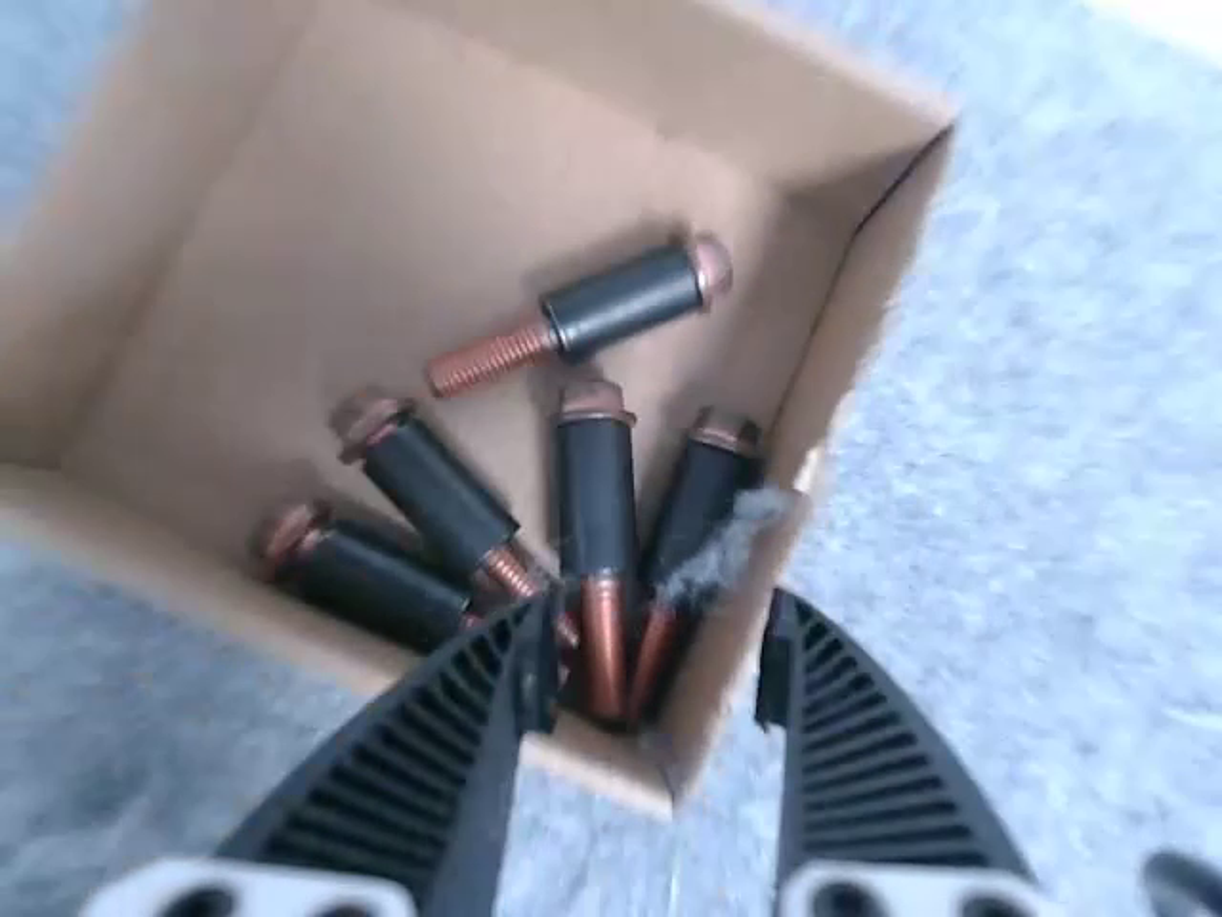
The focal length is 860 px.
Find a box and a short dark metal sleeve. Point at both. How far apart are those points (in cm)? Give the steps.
Box: pixel (302, 195), depth ≈ 21.3 cm
Short dark metal sleeve: pixel (646, 291), depth ≈ 20.0 cm
Offset across the image ≈ 8.8 cm
Depth offset = 21.3 − 20.0 = 1.3 cm
Straight-line distance = √(offset across the image² + depth offset²) = √(8.8² + 1.3²) = 8.9 cm
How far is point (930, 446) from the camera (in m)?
0.222
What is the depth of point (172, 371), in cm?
20.4
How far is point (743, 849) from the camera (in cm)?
20.4
